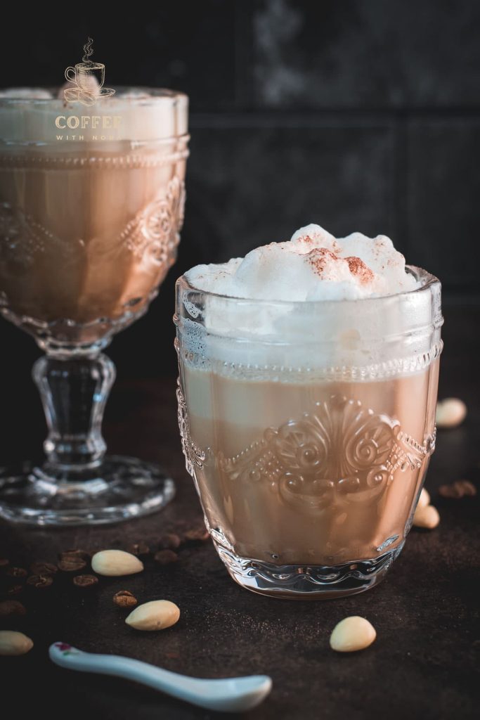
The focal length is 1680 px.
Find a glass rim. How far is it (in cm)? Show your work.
Pixel: (266, 301)
Opposite edges: (176, 284), (439, 287)
Apparent size = sqrt((439 - 176)^2 + (287 - 284)^2) = 263 px
True size: about 8.8 cm
Distance = focal length * true size / apparent size = 1680 * 8.8 / 263 = 56.2 cm
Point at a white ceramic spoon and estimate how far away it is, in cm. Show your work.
Pixel: (170, 681)
Opposite edges: (49, 651), (263, 698)
Apparent size = sqrt((263 - 49)^2 + (698 - 651)^2) = 219 px
True size: about 6.5 cm
Distance = focal length * true size / apparent size = 1680 * 6.5 / 219 = 49.9 cm
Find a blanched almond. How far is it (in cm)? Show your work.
Pixel: (154, 616)
Opposite edges: (125, 621), (179, 610)
Apparent size = sqrt((179 - 125)^2 + (621 - 610)^2) = 55 px
True size: about 1.8 cm
Distance = focal length * true size / apparent size = 1680 * 1.8 / 55 = 55.0 cm
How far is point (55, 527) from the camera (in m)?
0.65
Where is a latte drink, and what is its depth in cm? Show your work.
Pixel: (308, 408)
Opposite edges: (303, 595), (314, 226)
Apparent size = sqrt((314 - 303)^2 + (595 - 226)^2) = 369 px
True size: about 12.0 cm
Distance = focal length * true size / apparent size = 1680 * 12.0 / 369 = 54.6 cm
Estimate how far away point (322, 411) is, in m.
0.54
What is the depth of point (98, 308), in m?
0.67
